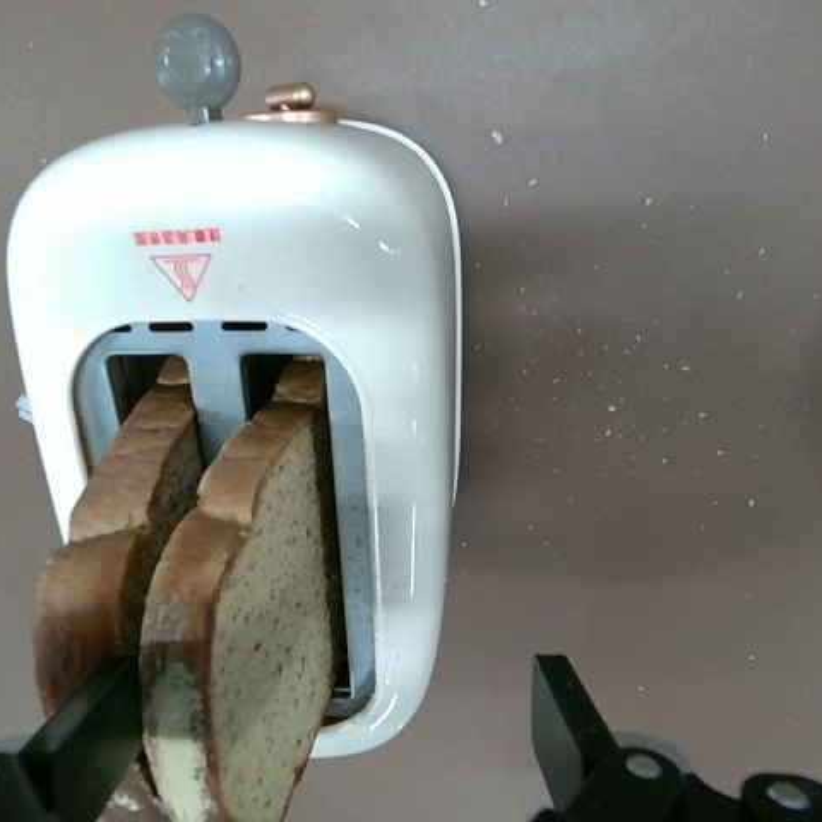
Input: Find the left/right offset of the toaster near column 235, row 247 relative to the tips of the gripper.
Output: Seen from the wrist camera, the toaster near column 235, row 247 is offset from the fingertips by 2.8 cm to the left.
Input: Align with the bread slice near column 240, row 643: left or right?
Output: From the hand's current position, the bread slice near column 240, row 643 is to the left.
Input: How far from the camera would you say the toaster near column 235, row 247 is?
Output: Judging by eye, the toaster near column 235, row 247 is 17.3 cm from the camera.
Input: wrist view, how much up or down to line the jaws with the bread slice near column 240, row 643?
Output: The end-effector-frame vertical offset from the gripper line to the bread slice near column 240, row 643 comes out to 0.9 cm up.
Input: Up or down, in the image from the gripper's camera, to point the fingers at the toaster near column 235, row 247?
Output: To face the toaster near column 235, row 247 head-on, the arm should shift in its camera frame up.
